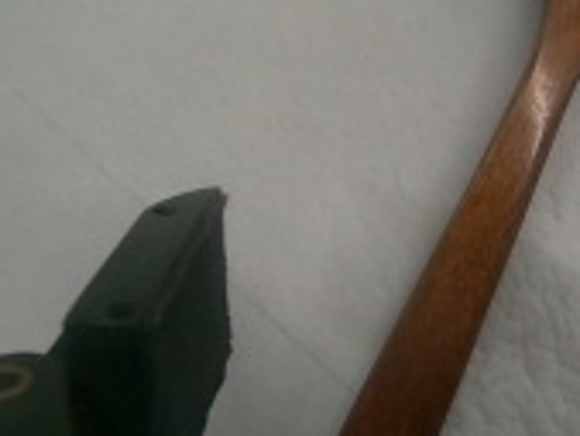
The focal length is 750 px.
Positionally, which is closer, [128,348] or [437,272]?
[128,348]

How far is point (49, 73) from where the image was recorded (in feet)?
0.47

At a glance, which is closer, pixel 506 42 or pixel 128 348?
pixel 128 348

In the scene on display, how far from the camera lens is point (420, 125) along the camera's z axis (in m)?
0.13

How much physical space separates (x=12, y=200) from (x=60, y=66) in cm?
2.6

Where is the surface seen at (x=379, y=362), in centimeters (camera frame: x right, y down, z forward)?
(1.5, 2.4, 12.5)

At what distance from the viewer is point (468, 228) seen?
12.1 centimetres

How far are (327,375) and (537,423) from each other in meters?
0.04

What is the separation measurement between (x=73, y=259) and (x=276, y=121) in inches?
1.72

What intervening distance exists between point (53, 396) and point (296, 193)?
0.07m

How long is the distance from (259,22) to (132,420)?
0.09 metres

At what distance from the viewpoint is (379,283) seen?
0.425 ft

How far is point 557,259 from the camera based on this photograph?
0.13 m

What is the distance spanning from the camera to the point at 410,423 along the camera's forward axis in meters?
0.12

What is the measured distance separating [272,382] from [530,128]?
0.06 metres

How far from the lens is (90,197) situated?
13.8 centimetres

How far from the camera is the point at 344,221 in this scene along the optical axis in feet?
0.43

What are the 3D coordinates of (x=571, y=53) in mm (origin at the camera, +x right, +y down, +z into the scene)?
(47, -28, 121)

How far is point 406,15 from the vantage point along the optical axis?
134 mm

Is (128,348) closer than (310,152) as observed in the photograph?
Yes

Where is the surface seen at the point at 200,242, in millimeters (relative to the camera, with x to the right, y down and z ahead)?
(-10, 3, 87)
